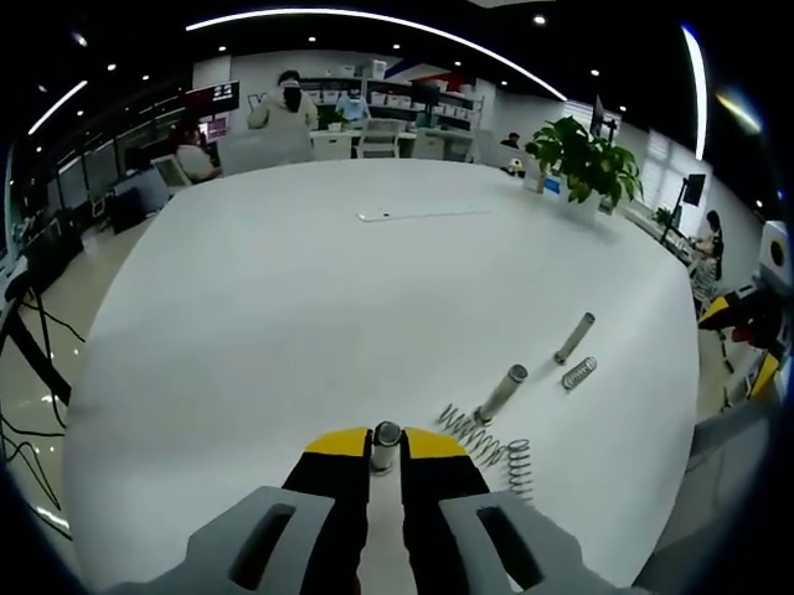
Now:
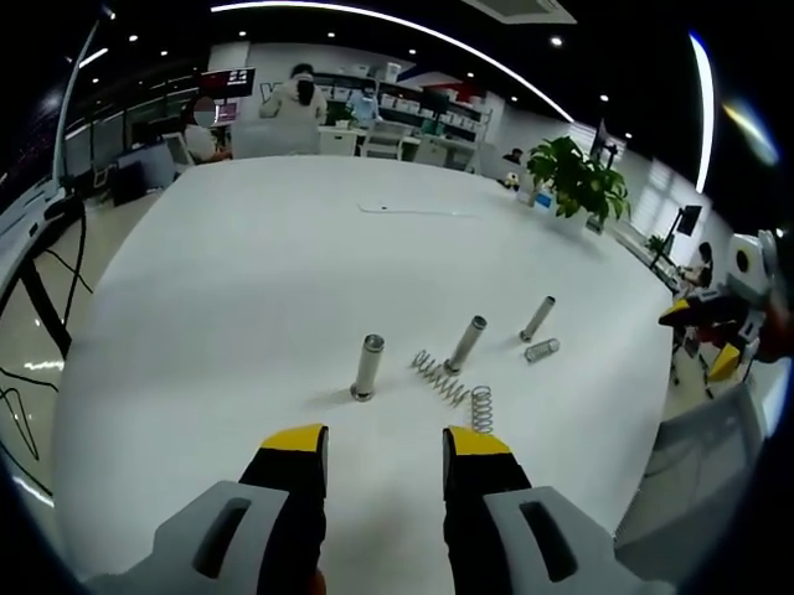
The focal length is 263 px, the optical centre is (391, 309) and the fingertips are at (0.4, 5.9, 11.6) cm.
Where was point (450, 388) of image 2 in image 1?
[482, 444]
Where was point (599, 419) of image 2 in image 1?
[638, 441]
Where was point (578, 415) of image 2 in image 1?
[618, 443]
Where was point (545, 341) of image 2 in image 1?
[581, 362]
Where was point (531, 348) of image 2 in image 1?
[568, 374]
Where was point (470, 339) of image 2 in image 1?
[507, 390]
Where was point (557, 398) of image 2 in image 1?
[597, 429]
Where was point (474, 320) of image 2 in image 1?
[511, 371]
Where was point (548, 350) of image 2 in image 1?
[586, 371]
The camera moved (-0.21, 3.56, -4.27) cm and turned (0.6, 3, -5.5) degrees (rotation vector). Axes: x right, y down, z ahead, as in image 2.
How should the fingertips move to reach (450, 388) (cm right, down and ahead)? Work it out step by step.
Match in image 1: (482, 444)
Lens distortion: too large to triangulate
Estimated depth ~ 20.2 cm
Right of the camera ~ 4.8 cm
Down from the camera ~ 6.4 cm
Offset = (right, down, depth) - fingertips = (4.8, 6.4, 20.2) - (0.4, 5.9, 11.6) = (4.4, 0.5, 8.6) cm
Would the fingertips close on that exact spot? no
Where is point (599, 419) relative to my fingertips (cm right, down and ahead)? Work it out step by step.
Match in image 1: (638, 441)
Lens distortion: too large to triangulate
Estimated depth ~ 19.6 cm
Right of the camera ~ 22.3 cm
Down from the camera ~ 11.8 cm
Offset = (right, down, depth) - fingertips = (22.3, 11.8, 19.6) - (0.4, 5.9, 11.6) = (21.9, 5.9, 8.0) cm
Would the fingertips close on that exact spot? no
